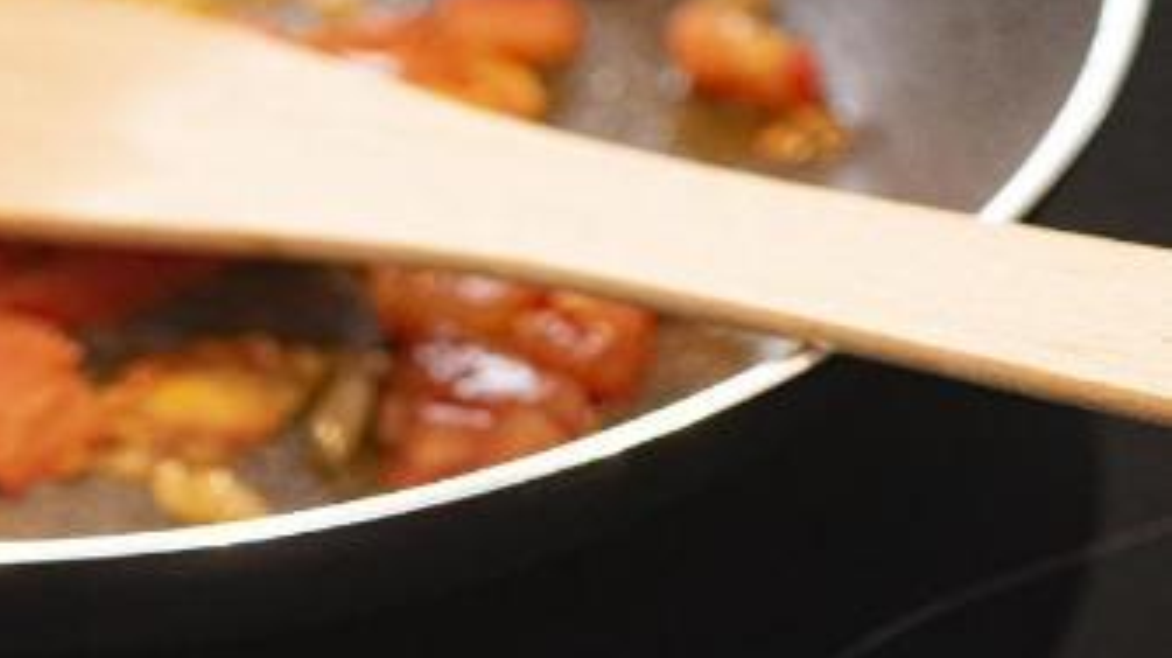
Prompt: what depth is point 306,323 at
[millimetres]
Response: 655 mm.

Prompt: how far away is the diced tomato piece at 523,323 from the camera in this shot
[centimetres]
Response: 64 cm.

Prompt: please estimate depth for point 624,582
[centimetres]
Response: 61 cm.

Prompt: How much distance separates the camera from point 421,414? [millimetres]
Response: 629 mm.

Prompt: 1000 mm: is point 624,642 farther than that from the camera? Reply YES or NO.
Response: NO.

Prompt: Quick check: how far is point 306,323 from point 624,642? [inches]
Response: 3 in.

